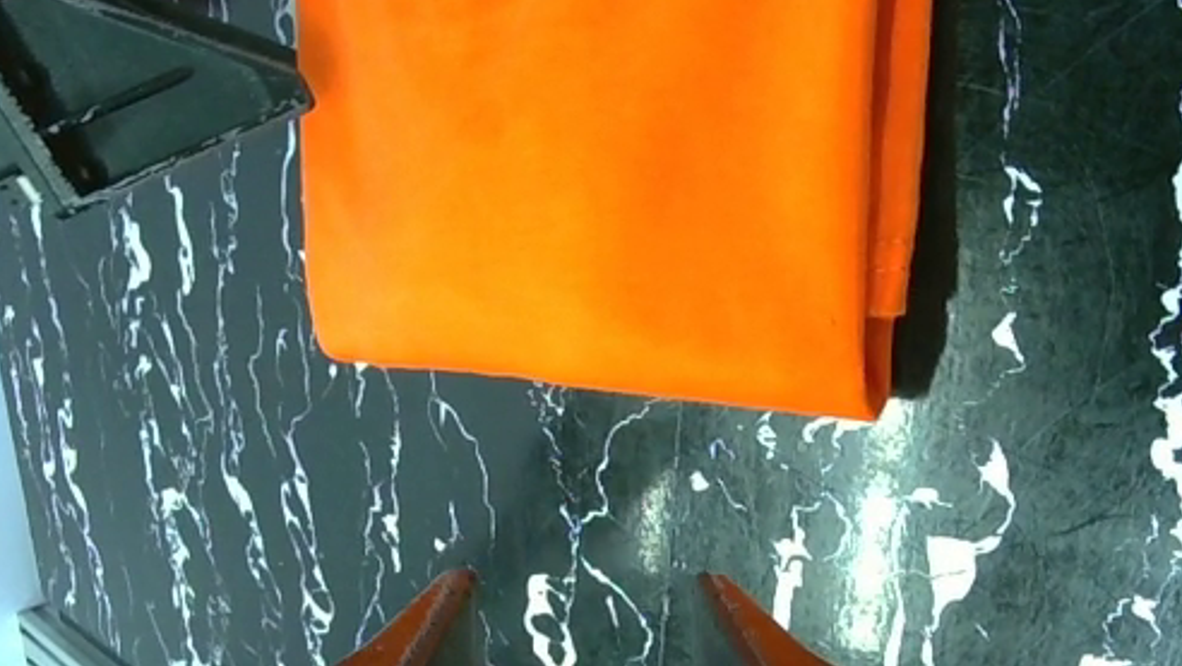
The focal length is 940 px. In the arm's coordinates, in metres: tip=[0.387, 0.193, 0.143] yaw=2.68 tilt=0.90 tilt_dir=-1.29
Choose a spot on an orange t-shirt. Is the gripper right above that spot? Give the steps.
Orange t-shirt: pixel (613, 133)
Where the gripper would land: (912, 443)
Offset right in the picture ≈ -0.068 m
Offset up in the picture ≈ 0.079 m
Picture right, in the arm's axes = (cos(yaw), sin(yaw)) = (cos(2.68), sin(2.68)) = (-0.895, 0.445)
Picture up, in the arm's axes = (-sin(yaw), cos(yaw)) = (-0.445, -0.895)
Move = offset right × picture right + offset up × picture up = -0.068 × (-0.895, 0.445) + 0.079 × (-0.445, -0.895) = (0.026, -0.101) m
New position = tip + move = (0.387, 0.193) + (0.026, -0.101) = (0.413, 0.092) m
Length of the move = √(0.026² + (-0.101)²) = 0.104 m
Lined up (within 0.02 m)? 0.104 ≥ 0.02, so no
